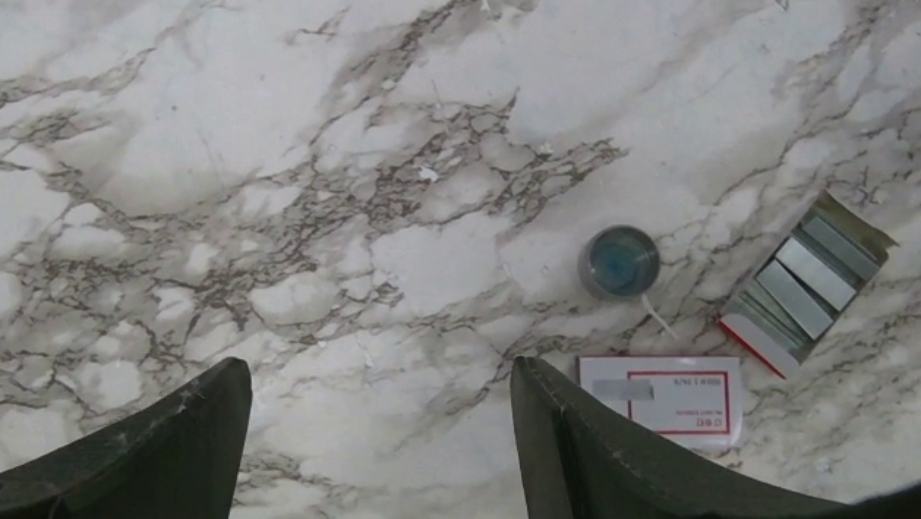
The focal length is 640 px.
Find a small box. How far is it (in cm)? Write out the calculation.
Location: (807, 280)
Edge pixels: (751, 351), (857, 216)
Span in pixels = sqrt((857 - 751)^2 + (351 - 216)^2) = 172 px
Actual span: about 7.5 cm
Depth = focal length * actual span / span in pixels = 640 * 7.5 / 172 = 27.9 cm
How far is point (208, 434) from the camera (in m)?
0.114
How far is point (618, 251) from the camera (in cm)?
27.3
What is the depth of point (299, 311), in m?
0.289
